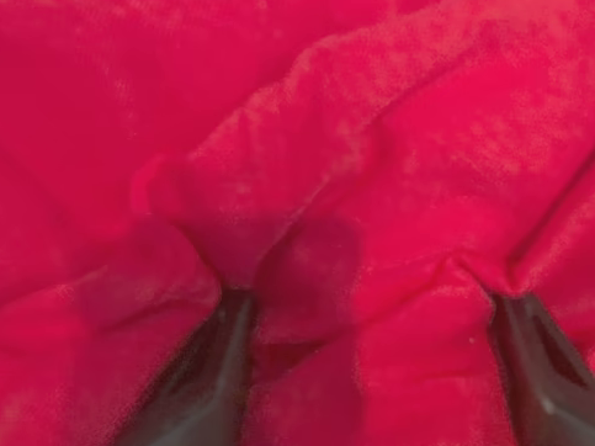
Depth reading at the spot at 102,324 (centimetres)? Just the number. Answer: 9.7
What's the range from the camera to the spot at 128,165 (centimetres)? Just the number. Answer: 9.8
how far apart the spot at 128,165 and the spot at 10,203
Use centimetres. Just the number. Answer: 1.7
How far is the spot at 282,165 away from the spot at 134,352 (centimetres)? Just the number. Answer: 3.5
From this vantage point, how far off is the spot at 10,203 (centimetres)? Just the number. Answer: 9.5
